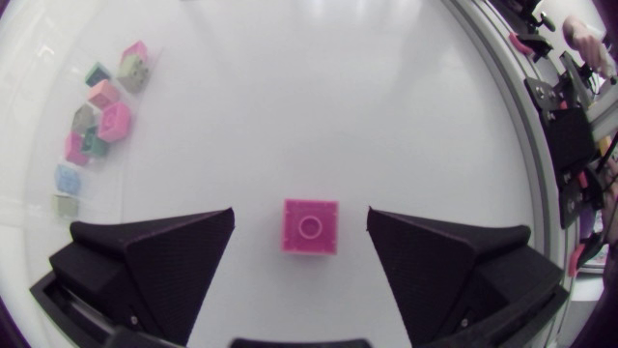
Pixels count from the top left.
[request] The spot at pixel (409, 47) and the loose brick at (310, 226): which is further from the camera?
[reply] It would be the spot at pixel (409, 47).
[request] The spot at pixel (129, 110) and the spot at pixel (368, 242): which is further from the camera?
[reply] It would be the spot at pixel (129, 110).
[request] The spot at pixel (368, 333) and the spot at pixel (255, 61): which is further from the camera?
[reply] It would be the spot at pixel (255, 61).
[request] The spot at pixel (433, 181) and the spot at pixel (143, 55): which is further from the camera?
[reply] It would be the spot at pixel (143, 55).
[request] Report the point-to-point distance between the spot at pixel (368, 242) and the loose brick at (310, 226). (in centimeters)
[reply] Roughly 4.4 centimeters.
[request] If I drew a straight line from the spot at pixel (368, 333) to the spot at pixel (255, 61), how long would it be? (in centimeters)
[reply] That's roughly 24.3 centimeters.
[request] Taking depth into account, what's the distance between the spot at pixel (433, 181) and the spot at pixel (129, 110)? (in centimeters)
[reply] Around 29.5 centimeters.
